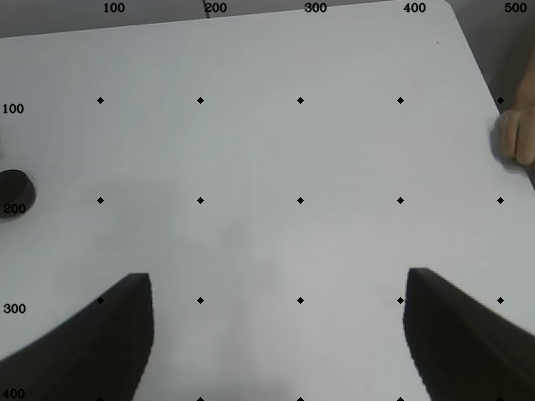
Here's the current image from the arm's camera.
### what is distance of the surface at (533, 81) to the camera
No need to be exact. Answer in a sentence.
As far as I can tell, the surface at (533, 81) is 49 cm from the camera.

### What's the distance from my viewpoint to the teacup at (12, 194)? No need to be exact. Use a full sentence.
The distance between the camera and the teacup at (12, 194) comes out to 45 cm.

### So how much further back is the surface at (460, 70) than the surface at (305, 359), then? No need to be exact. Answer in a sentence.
The surface at (460, 70) is farther from the camera than the surface at (305, 359) by 17 cm.

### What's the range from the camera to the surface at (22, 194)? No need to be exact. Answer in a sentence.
Seen from the camera, the surface at (22, 194) lies at a depth of 45 cm.

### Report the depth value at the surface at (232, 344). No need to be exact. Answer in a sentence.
Measured from the camera, the surface at (232, 344) is 37 cm away.

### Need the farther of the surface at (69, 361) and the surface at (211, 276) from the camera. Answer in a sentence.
Of the surface at (69, 361) and the surface at (211, 276), the more distant from the viewpoint is the surface at (211, 276).

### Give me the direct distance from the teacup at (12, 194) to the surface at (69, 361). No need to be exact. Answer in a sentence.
A straight line from the teacup at (12, 194) to the surface at (69, 361) would be 40 cm long.

